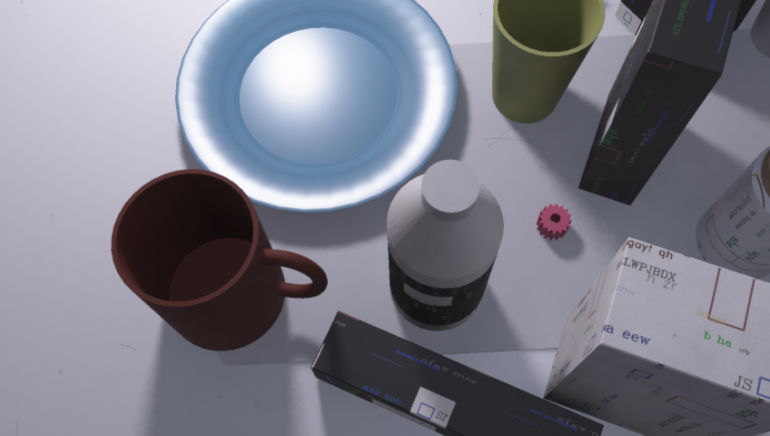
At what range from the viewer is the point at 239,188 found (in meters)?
0.458

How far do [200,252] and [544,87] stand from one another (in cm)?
27.5

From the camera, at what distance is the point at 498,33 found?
1.674 feet

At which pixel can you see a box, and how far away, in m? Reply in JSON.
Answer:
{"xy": [435, 387], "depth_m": 0.487}

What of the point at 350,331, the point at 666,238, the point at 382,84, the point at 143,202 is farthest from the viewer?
the point at 382,84

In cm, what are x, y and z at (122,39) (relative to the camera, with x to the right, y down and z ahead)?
(-22.0, -14.9, 64.0)

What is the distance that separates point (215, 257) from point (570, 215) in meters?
0.260

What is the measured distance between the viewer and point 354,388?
1.613ft

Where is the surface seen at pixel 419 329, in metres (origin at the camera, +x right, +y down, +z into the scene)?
(0.024, 0.078, 0.539)

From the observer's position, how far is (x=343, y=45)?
2.055 ft

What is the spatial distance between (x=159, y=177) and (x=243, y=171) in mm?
116

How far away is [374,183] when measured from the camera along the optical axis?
564 millimetres

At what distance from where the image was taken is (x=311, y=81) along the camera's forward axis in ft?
2.014

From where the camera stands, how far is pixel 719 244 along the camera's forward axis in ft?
1.708

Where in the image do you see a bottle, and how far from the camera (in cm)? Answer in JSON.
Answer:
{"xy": [442, 245], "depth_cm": 41.5}

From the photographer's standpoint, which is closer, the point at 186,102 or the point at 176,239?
the point at 176,239

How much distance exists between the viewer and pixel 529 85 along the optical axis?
539 millimetres

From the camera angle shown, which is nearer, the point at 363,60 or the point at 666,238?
the point at 666,238

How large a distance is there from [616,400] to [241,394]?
24.7 centimetres
